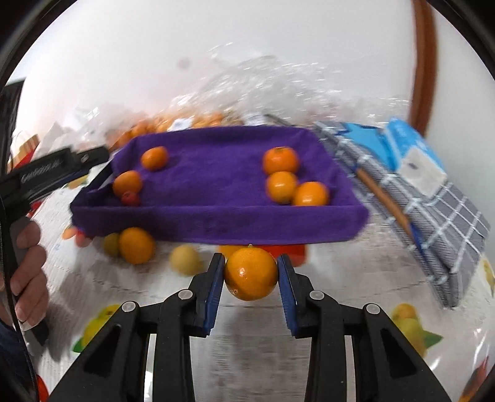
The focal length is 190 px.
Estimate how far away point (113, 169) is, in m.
0.235
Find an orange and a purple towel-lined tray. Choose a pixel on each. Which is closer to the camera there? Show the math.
Orange: pixel (250, 274), depth ≈ 10.3 cm
Purple towel-lined tray: pixel (217, 223), depth ≈ 15.7 cm
Compare the depths: 10.3 < 15.7
Closer: orange
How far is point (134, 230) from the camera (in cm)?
14.9
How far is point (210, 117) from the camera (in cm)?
35.9
